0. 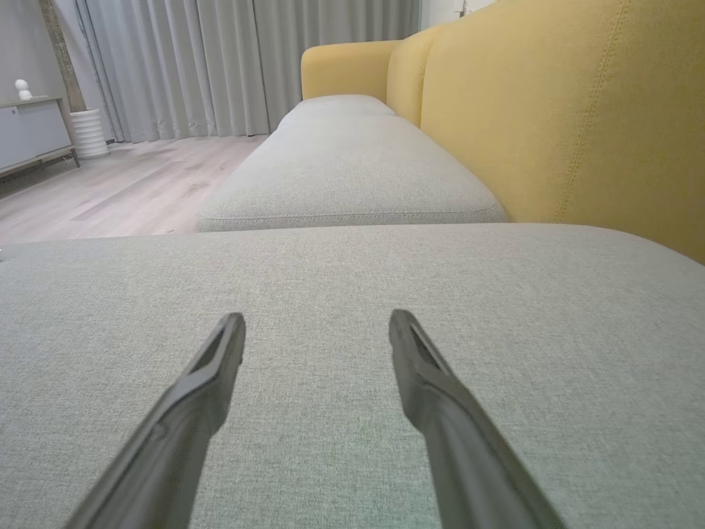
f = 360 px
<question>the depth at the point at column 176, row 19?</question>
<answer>320.1 centimeters</answer>
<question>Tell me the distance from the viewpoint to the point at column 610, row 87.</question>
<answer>50.5 centimeters</answer>
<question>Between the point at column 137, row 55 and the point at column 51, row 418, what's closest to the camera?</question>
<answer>the point at column 51, row 418</answer>
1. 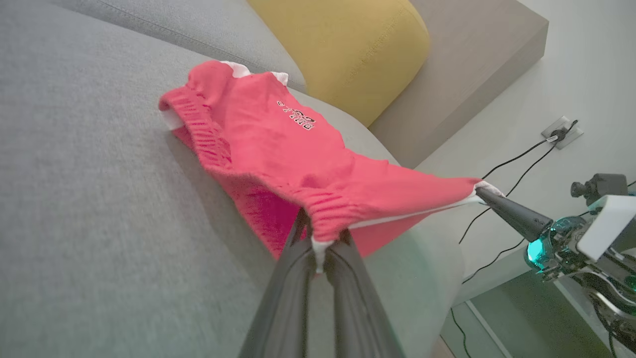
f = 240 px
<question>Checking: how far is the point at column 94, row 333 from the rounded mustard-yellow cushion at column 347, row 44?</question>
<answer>78.6 centimeters</answer>
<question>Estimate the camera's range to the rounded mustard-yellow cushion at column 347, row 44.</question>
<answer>69.5 centimeters</answer>
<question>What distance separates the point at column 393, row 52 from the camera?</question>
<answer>71.8 centimeters</answer>
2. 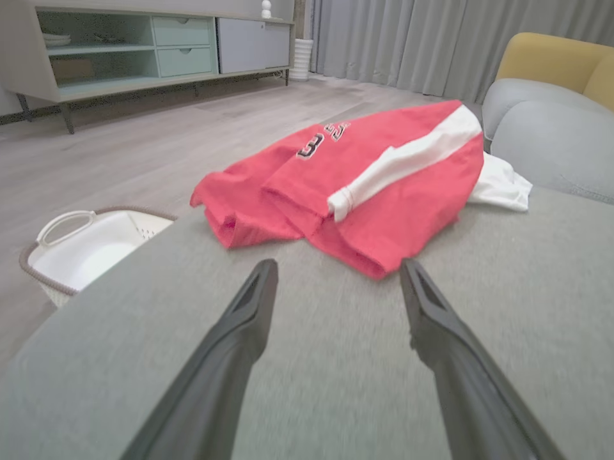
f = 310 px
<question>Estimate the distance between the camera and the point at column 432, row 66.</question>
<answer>327.8 centimeters</answer>
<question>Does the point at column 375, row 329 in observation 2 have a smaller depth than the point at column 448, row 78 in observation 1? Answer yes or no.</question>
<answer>yes</answer>
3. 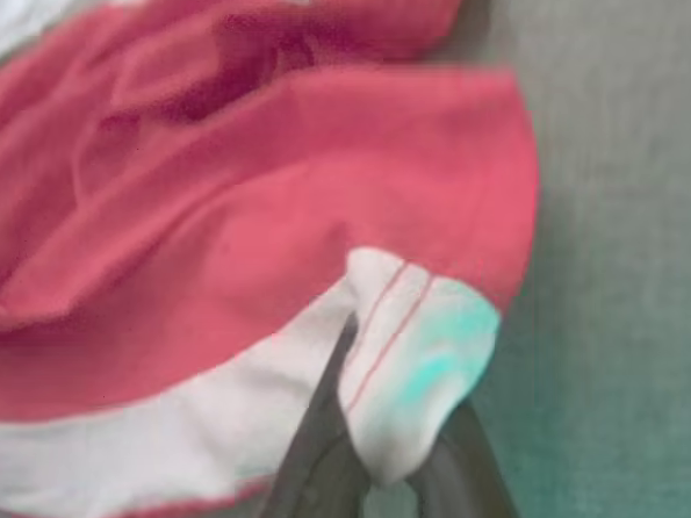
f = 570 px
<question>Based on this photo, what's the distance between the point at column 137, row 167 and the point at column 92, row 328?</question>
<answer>6.0 centimeters</answer>
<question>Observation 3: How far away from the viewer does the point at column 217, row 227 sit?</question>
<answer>19.0 centimeters</answer>
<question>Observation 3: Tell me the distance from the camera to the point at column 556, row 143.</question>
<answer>17.0 centimeters</answer>
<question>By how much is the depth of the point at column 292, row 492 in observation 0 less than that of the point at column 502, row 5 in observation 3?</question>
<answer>5.3 centimeters</answer>
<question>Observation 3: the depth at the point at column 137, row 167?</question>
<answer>21.5 centimeters</answer>
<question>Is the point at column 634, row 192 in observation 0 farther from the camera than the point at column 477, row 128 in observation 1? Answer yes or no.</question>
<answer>no</answer>
